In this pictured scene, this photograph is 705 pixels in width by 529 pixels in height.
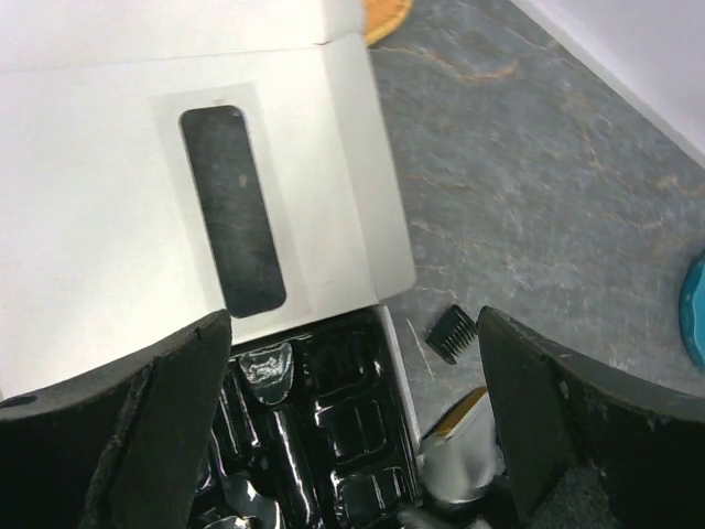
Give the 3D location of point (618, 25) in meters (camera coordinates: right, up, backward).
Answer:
(0.292, 0.269, -0.480)

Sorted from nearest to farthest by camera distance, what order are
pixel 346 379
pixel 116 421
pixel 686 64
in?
pixel 116 421, pixel 346 379, pixel 686 64

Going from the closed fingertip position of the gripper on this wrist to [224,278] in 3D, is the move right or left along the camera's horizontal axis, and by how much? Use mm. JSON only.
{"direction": "left", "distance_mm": 95}

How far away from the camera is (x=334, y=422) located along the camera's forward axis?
0.352 m

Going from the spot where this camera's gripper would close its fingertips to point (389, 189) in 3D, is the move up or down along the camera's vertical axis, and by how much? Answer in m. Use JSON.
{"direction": "up", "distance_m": 0.072}

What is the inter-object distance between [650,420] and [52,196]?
0.328 meters

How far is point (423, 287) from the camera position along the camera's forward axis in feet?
1.417

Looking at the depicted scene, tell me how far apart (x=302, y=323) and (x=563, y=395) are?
0.259m

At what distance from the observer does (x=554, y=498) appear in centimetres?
9.2

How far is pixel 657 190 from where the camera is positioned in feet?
1.796

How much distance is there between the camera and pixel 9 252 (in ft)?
0.875

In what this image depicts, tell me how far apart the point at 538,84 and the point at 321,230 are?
33.0 centimetres

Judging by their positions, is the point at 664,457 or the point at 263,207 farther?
the point at 263,207

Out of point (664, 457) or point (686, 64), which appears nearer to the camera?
point (664, 457)

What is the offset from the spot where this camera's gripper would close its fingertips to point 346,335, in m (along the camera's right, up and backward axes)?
(-0.008, -0.038, -0.201)

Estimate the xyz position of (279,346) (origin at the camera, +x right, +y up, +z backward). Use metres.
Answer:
(-0.062, -0.063, -0.338)

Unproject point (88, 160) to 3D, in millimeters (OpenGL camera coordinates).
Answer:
(-179, 70, -283)

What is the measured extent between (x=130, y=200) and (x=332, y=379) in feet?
0.656

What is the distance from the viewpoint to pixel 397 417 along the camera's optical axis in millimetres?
361

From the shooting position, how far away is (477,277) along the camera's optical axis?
0.454 metres

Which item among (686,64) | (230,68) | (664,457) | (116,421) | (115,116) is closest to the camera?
(664,457)

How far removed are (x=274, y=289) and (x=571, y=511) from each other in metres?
0.262

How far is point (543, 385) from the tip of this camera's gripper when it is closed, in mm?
69

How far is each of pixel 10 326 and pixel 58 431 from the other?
10.46 inches

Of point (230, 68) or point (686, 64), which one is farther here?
point (686, 64)

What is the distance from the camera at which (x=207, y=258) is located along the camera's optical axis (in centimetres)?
30.7

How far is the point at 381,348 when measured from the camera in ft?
1.164
